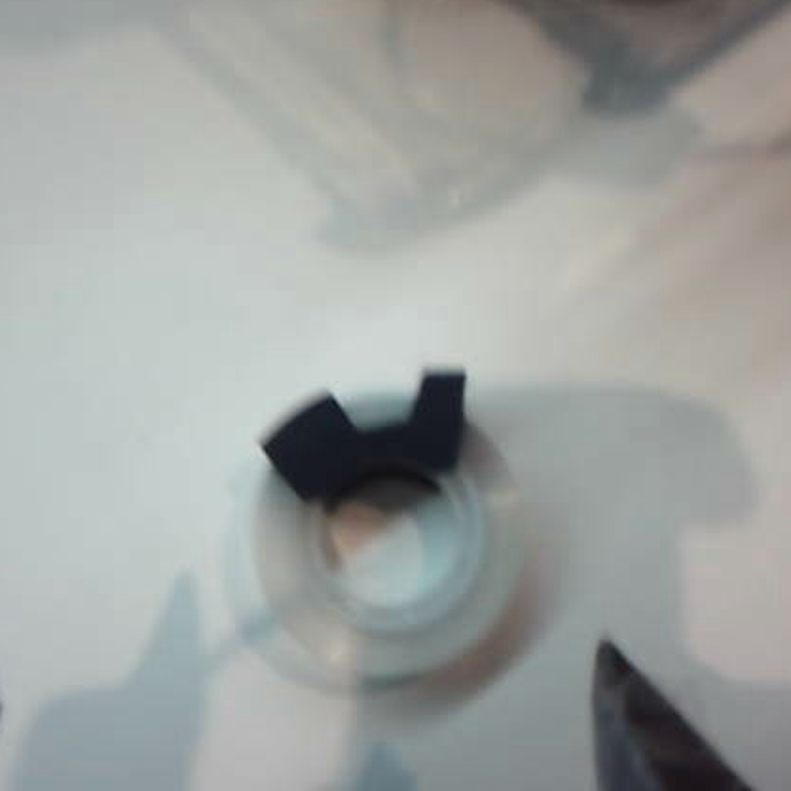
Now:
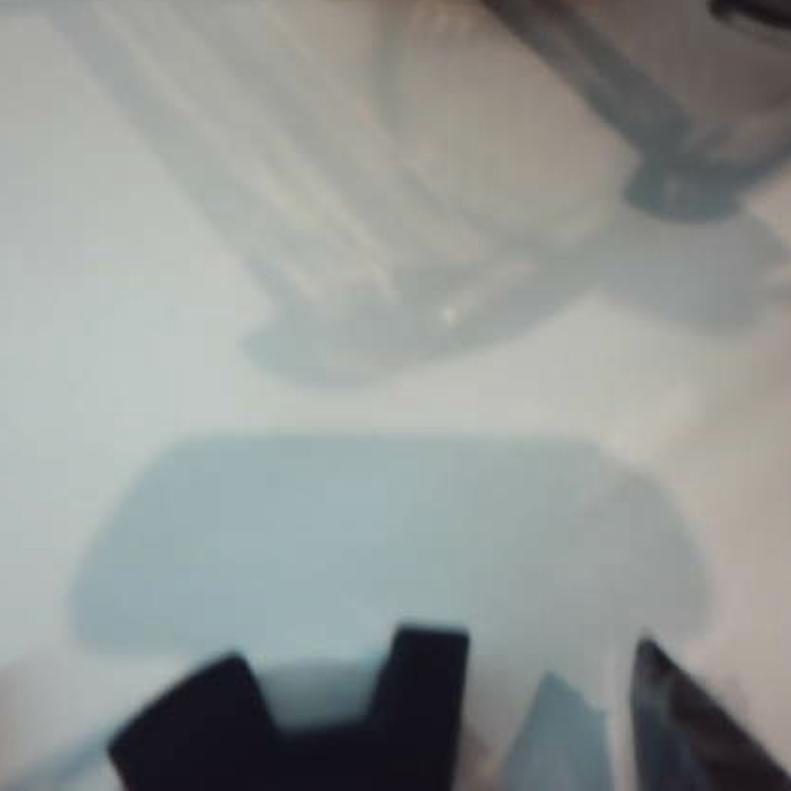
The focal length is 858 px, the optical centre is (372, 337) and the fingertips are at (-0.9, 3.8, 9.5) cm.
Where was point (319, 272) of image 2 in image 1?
[359, 179]
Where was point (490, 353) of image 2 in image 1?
[483, 220]
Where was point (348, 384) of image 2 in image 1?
[384, 249]
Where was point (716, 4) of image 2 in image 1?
out of view
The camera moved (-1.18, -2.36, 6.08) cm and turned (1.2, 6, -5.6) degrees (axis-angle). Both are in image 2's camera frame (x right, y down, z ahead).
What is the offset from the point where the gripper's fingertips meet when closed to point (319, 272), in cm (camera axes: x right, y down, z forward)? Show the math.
Same point in image 1: (359, 179)
Lens distortion: small
With the camera's turn undone = (359, 179) rotated by (-1.2, -6, 5.6) degrees = (284, 192)
Parallax in y = 192 - 272 = -80 px
Pixels from centre = 192 - 337 = -145 px
Depth = (focal length * move down - pixels from centre * move ahead) / parallax = (858 * (-2.36) - (-145) * 6.08) / (-80) = (-2024.88 - (-881.6)) / (-80) = -1143.28 / (-80) = 14.3 cm
Right of the camera = (x - centre x) * depth / focal length = (319 - 372) * 14.3 / 858 = -0.9 cm
Down from the camera = (y - centre y) * depth / focal length = (272 - 337) * 14.3 / 858 = -1.1 cm
Offset = (right, down, depth) - fingertips = (-0.9, -1.1, 14.3) - (-0.9, 3.8, 9.5) = (0.0, -4.9, 4.8) cm
Is that point where the fingertips would close? no
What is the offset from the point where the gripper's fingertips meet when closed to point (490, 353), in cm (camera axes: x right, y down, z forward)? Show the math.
Same point in image 1: (483, 220)
Lens distortion: small
With the camera's turn undone = (483, 220) rotated by (-1.2, -6, 5.6) degrees = (402, 246)
Parallax in y = 246 - 353 = -107 px
Pixels from centre = 246 - 337 = -91 px
Depth = (focal length * move down - pixels from centre * move ahead) / parallax = (858 * (-2.36) - (-91) * 6.08) / (-107) = (-2024.88 - (-553.28)) / (-107) = -1471.6 / (-107) = 13.8 cm
Right of the camera = (x - centre x) * depth / focal length = (490 - 372) * 13.8 / 858 = 1.9 cm
Down from the camera = (y - centre y) * depth / focal length = (353 - 337) * 13.8 / 858 = 0.3 cm
Offset = (right, down, depth) - fingertips = (1.9, 0.3, 13.8) - (-0.9, 3.8, 9.5) = (2.8, -3.5, 4.3) cm
Is that point where the fingertips would close? no
